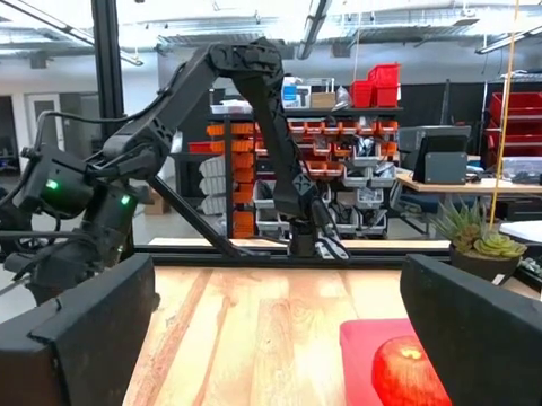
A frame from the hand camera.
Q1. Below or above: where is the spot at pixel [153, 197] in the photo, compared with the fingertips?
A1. above

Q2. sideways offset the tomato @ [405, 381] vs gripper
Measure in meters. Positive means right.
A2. 0.122

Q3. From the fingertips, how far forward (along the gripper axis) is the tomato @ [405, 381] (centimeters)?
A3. 13.0

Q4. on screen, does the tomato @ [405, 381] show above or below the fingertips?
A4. below

